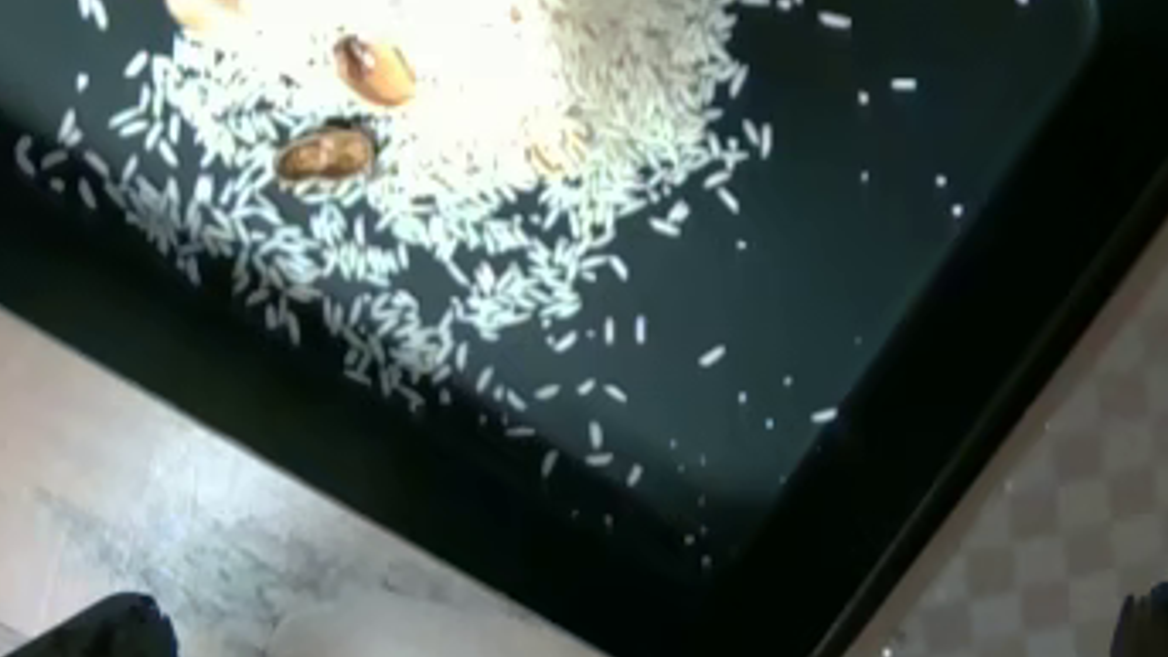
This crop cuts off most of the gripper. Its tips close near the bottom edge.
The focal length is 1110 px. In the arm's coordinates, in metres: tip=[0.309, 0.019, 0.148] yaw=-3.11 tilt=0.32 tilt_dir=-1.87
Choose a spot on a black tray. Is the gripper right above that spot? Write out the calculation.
Black tray: at (1053, 117)
Where the gripper would land: (560, 302)
Error right in the picture ≈ 0.110 m
Error up in the picture ≈ 0.043 m
Picture right, in the arm's axes = (cos(yaw), sin(yaw)) = (cos(-3.11), sin(-3.11)) = (-1.000, -0.032)
Picture up, in the arm's axes = (-sin(yaw), cos(yaw)) = (0.032, -1.000)
Move = error right × picture right + error up × picture up = 0.110 × (-1.000, -0.032) + 0.043 × (0.032, -1.000) = (-0.109, -0.047) m
Target = tip + move = (0.309, 0.019) + (-0.109, -0.047) = (0.200, -0.028) m
Distance to move = √((-0.109)² + (-0.047)²) = 0.119 m
Lined up (within 0.02 m)? 0.119 ≥ 0.02, so no
